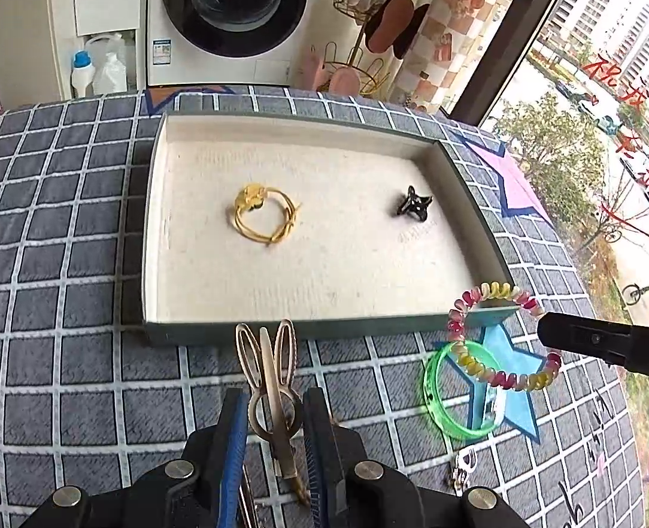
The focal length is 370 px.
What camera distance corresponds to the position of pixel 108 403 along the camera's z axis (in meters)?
0.182

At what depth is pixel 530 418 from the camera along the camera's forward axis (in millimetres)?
266

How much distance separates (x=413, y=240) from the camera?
328mm

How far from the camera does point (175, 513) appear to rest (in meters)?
0.056

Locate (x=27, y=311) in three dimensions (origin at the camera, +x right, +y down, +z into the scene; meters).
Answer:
(-0.203, 0.028, 0.193)

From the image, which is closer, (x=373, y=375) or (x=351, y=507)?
(x=351, y=507)

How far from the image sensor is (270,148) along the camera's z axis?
0.346 meters

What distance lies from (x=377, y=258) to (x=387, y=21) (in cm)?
106.7

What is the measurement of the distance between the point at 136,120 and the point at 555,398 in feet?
1.632

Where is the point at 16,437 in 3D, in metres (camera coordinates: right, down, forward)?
(-0.185, 0.102, 0.147)

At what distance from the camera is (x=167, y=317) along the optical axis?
0.734ft

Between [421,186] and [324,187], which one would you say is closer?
[324,187]

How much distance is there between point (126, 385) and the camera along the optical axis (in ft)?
0.628

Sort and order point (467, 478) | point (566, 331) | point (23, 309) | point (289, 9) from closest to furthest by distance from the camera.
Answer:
1. point (566, 331)
2. point (23, 309)
3. point (467, 478)
4. point (289, 9)

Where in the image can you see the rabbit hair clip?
[269, 380]

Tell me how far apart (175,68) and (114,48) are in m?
0.253

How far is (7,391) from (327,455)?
22.0 cm

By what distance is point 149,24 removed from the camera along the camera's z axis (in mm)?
1006
